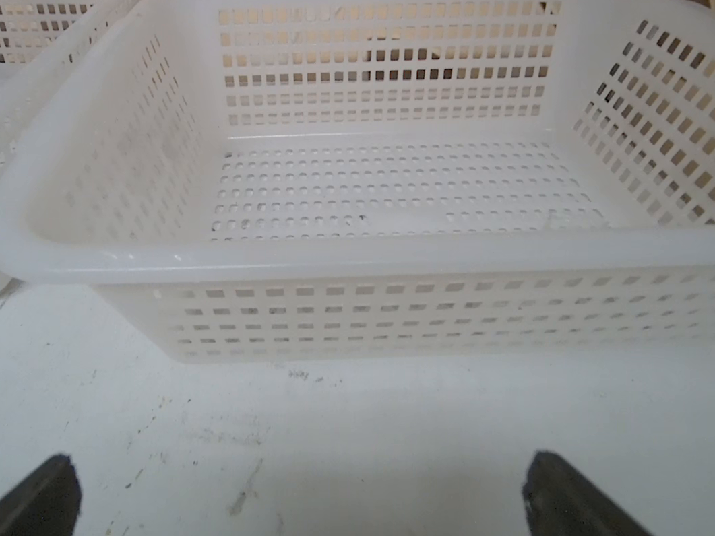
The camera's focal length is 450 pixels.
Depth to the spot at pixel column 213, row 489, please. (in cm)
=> 18.8
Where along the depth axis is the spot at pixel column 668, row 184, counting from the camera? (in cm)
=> 28.8
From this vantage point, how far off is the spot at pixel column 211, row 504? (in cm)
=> 18.4
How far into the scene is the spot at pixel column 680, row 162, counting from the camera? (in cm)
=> 28.2
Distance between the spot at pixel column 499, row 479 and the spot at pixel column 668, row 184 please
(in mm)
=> 198
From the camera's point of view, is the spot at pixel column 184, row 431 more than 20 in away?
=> no
